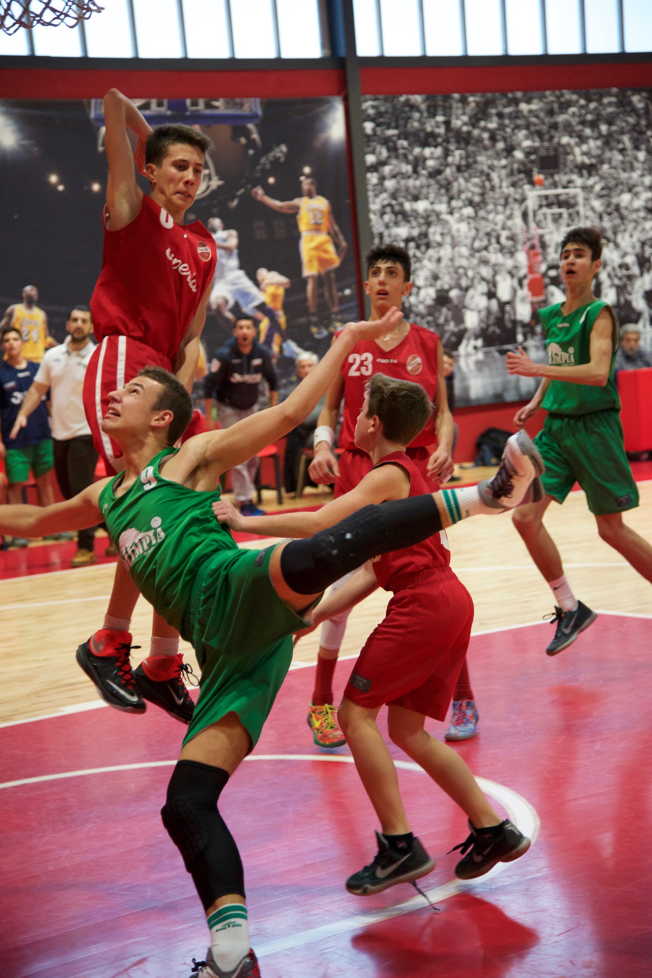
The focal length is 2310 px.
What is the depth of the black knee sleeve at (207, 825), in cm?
608.0
